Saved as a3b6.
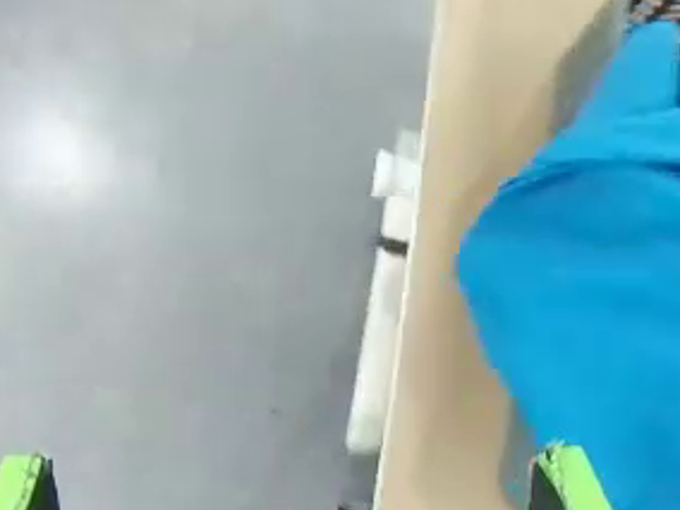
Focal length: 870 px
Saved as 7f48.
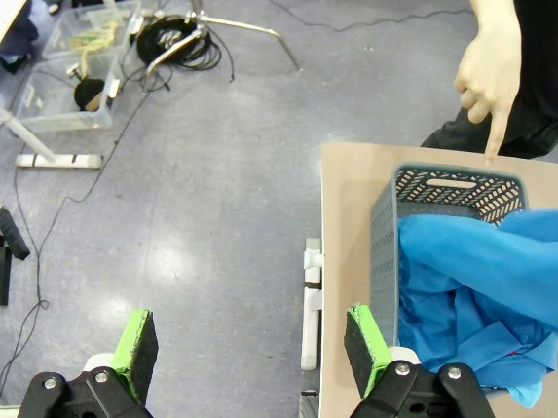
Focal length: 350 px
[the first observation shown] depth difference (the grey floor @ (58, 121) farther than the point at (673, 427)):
1.01 meters
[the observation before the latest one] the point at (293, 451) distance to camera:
1.33 meters
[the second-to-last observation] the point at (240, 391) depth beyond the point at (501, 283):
0.95 meters
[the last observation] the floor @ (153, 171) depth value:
1.45 meters
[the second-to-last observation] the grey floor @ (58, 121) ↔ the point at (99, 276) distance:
0.26 meters
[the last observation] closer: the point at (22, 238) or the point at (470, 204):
The point at (470, 204)
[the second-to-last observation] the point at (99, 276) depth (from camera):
1.32 meters
